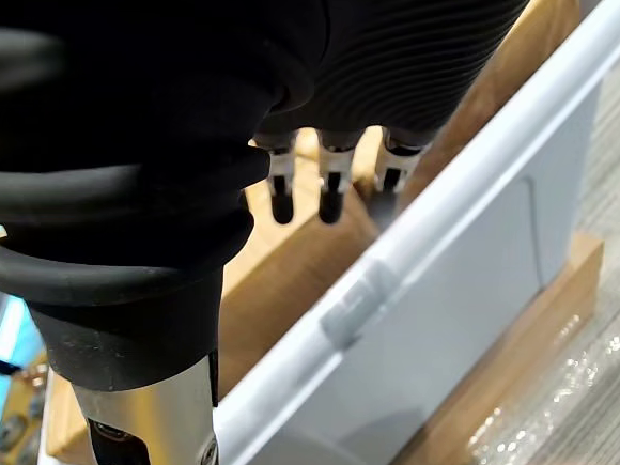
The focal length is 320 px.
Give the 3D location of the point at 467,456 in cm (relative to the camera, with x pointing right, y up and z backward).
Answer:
(23.3, -33.3, -47.4)

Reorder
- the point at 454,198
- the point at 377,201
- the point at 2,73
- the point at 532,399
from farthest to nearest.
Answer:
the point at 532,399, the point at 454,198, the point at 377,201, the point at 2,73

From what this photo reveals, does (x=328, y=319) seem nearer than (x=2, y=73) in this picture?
No

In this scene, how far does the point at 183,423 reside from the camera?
0.074 m

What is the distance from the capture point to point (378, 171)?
0.139 m

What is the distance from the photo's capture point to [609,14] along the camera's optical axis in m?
0.256

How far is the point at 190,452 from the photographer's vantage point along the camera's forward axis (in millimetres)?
79

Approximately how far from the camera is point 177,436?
74 mm

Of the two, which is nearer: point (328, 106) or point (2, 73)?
point (2, 73)

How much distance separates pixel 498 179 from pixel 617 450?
1.457 ft

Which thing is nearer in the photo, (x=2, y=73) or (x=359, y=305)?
(x=2, y=73)

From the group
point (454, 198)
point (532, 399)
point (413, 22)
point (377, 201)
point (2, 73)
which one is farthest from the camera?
point (532, 399)

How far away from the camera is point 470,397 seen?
0.492 meters

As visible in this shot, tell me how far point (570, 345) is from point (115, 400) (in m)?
0.634

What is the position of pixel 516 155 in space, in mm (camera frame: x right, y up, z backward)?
(146, 54, -242)

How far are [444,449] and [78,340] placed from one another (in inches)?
22.58

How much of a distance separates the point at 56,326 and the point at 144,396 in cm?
2.3

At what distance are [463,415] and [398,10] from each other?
0.585 m

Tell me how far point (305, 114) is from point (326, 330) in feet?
0.484

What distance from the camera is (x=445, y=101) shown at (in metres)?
0.089

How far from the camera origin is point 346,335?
0.214 meters

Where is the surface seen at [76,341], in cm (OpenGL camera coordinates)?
(-4.4, -2.1, -5.8)

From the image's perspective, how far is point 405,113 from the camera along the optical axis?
0.092m
